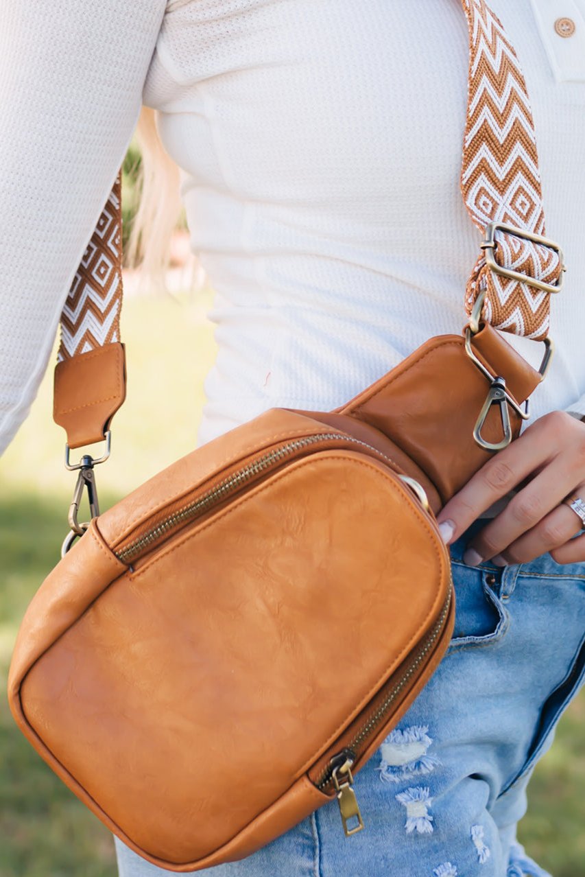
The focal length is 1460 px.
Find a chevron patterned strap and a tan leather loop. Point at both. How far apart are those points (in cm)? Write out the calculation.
Chevron patterned strap: pixel (96, 287), depth ≈ 83.8 cm
Tan leather loop: pixel (88, 393), depth ≈ 84.0 cm
Gap in the image plane ≈ 6.1 cm
Depth gap = 84.0 - 83.8 = 0.2 cm
Total distance = sqrt(gap in the image plane^2 + depth gap^2) = sqrt(6.1^2 + 0.2^2) = 6.1 cm
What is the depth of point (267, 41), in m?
0.76
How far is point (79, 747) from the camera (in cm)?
73.9
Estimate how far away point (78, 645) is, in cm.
73.6
